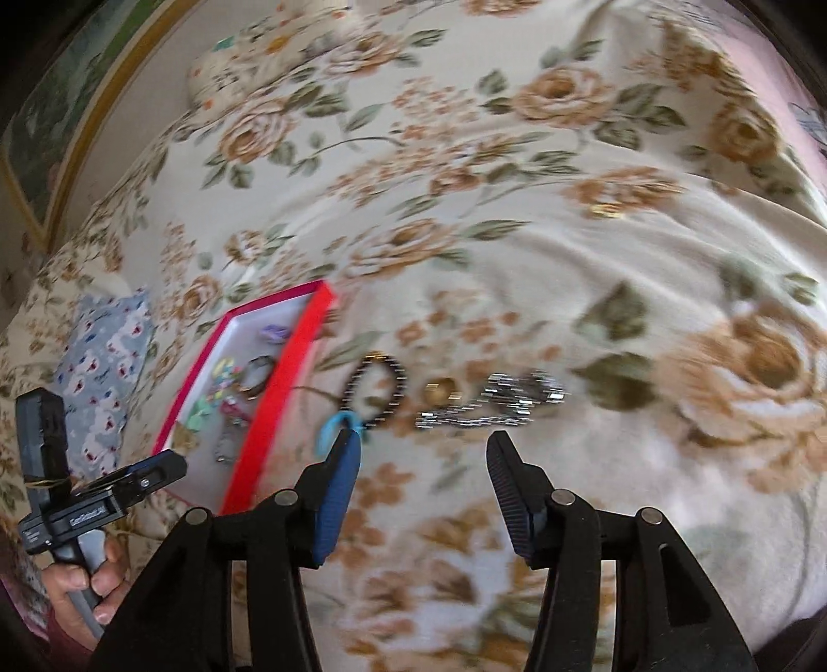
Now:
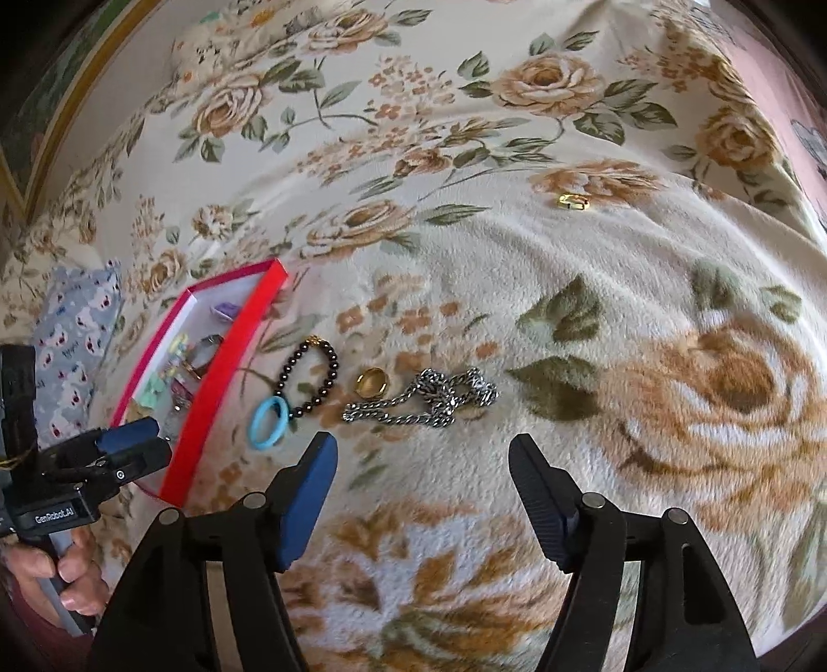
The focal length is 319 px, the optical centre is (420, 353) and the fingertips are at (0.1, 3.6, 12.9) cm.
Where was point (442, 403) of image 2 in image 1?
[515, 404]
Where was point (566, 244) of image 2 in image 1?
[606, 252]
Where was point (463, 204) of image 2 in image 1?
[504, 219]
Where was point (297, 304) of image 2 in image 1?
[351, 322]
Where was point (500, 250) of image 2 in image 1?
[547, 261]
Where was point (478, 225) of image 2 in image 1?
[522, 238]
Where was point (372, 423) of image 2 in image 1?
[449, 428]
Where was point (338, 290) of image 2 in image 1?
[393, 307]
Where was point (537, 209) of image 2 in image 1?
[574, 220]
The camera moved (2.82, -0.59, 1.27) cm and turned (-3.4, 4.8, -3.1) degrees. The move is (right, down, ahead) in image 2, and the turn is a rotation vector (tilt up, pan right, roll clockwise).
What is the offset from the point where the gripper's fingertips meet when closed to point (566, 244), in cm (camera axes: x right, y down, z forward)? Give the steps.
In image 1: (606, 252)
Lens distortion: too large to triangulate
Estimated depth ~ 21.6 cm
Right of the camera ~ 11.2 cm
Down from the camera ~ -8.3 cm
From the fingertips = (right, down, depth) - fingertips = (11.2, -8.3, 21.6) - (0.1, 3.6, 12.9) = (11.1, -11.9, 8.7) cm
Between the fingers? no
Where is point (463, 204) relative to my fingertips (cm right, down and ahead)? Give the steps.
In image 1: (504, 219)
Lens distortion: too large to triangulate
Estimated depth ~ 29.9 cm
Right of the camera ~ 4.5 cm
Down from the camera ~ -15.3 cm
From the fingertips = (right, down, depth) - fingertips = (4.5, -15.3, 29.9) - (0.1, 3.6, 12.9) = (4.4, -18.9, 17.0) cm
Between the fingers? no
